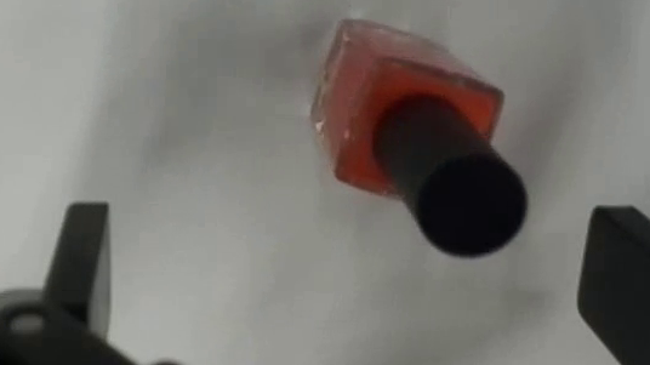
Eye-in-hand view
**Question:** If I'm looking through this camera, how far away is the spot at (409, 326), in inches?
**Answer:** 9.4 in.

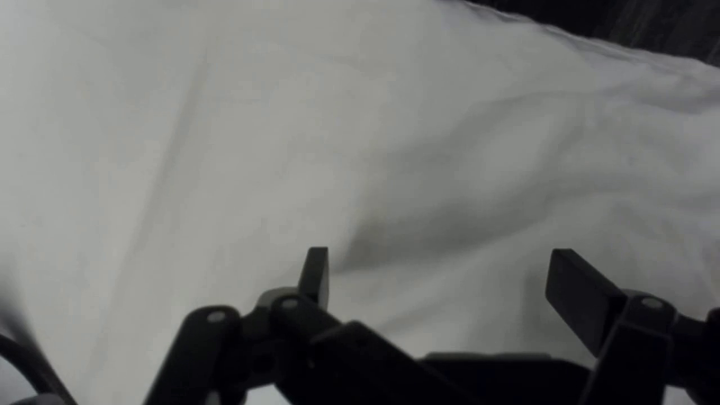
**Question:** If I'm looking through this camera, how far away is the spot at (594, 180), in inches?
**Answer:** 7.3 in.

